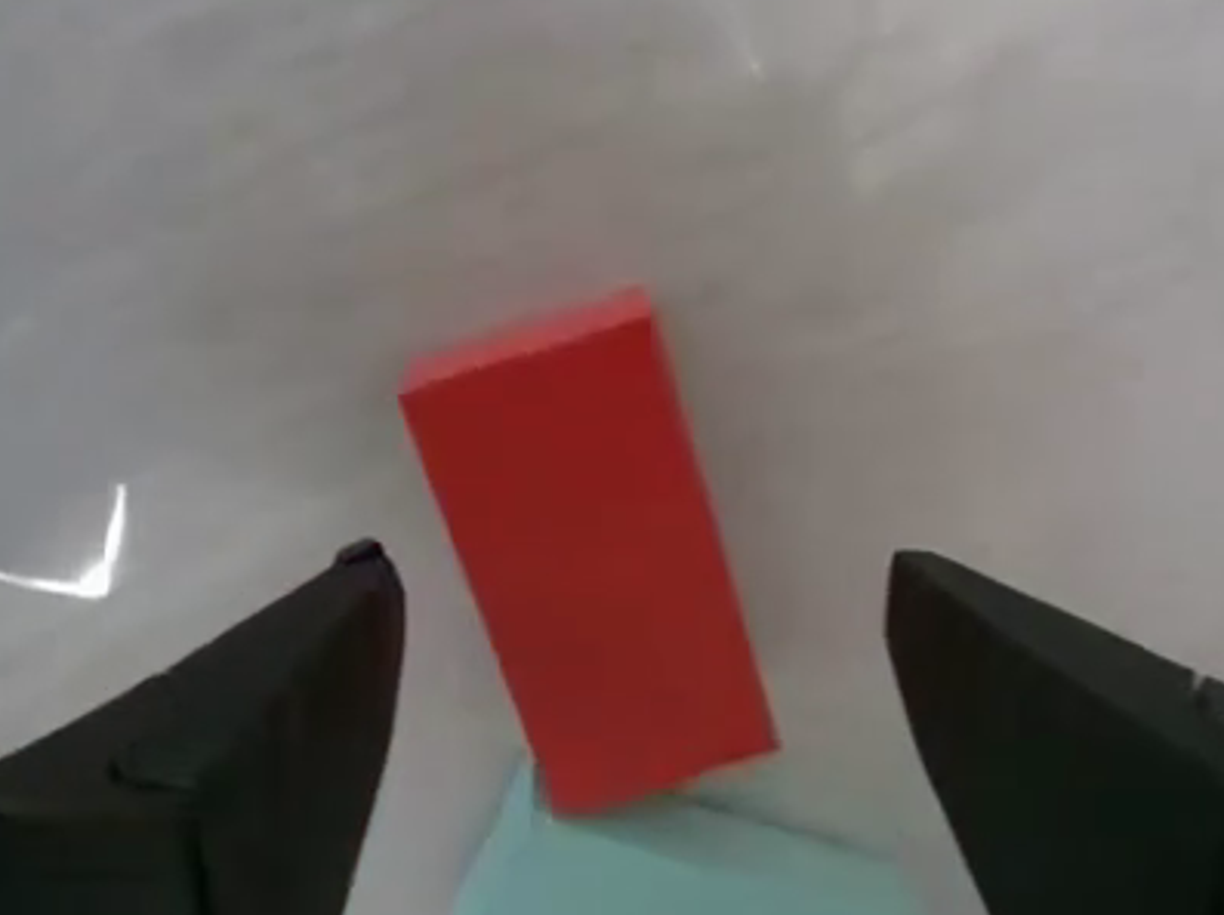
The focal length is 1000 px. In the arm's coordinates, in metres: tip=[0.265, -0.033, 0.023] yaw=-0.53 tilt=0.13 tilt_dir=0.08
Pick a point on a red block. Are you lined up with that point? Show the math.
Red block: at (584, 546)
Spot straight below the gripper: (641, 565)
Error right in the image ~ -0.006 m
Error up in the image ~ 0.002 m
Image right, in the arm's axes = (cos(yaw), sin(yaw)) = (cos(-0.53), sin(-0.53)) = (0.863, -0.506)
Image up, in the arm's axes = (-sin(yaw), cos(yaw)) = (0.506, 0.863)
Move = error right * image right + error up * image up = -0.006 * (0.863, -0.506) + 0.002 * (0.506, 0.863) = (-0.004, 0.005) m
Goal = tip + move = (0.265, -0.033) + (-0.004, 0.005) = (0.261, -0.028) m
Distance to move = sqrt((-0.004)**2 + 0.005**2) = 0.006 m
Lined up (within 0.02 m)? 0.006 < 0.02, so yes
